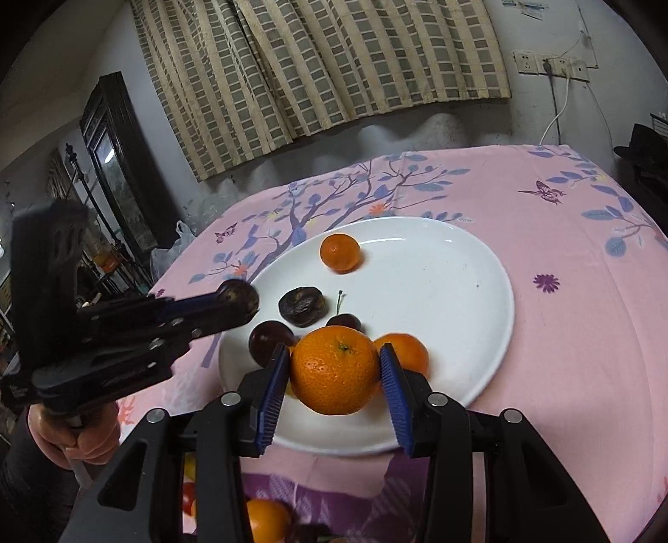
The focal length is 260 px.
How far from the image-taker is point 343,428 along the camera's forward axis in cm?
15.0

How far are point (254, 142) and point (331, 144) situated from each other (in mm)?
309

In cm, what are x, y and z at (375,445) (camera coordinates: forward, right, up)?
(11.2, 2.1, -8.9)

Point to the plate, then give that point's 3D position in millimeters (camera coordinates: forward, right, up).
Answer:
(460, 292), at (208, 110, -18)

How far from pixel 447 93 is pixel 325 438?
85.5 centimetres

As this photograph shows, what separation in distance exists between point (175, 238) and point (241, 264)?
1345 millimetres

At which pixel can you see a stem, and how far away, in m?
[339,303], 0.256 m

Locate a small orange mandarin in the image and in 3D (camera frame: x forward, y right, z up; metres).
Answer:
[339,252], at (0.276, 0.006, 0.020)

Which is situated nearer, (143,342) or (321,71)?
(143,342)

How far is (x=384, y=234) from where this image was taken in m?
0.297

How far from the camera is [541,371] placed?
0.126 meters

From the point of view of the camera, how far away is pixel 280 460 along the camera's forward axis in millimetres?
146

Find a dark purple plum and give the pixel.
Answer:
(270, 341)

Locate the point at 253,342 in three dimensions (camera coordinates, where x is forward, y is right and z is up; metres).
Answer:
(0.202, -0.066, -0.058)

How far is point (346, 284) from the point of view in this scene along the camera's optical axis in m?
0.275

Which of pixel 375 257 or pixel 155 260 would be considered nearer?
pixel 375 257

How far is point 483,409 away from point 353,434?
0.085 meters

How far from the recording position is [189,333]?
130 millimetres

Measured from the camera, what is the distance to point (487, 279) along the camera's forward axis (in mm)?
191

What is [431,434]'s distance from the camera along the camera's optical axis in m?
0.063

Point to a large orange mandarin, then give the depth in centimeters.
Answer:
(334, 369), 10.6 centimeters

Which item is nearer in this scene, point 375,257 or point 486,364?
point 486,364

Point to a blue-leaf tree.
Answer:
[616, 247]
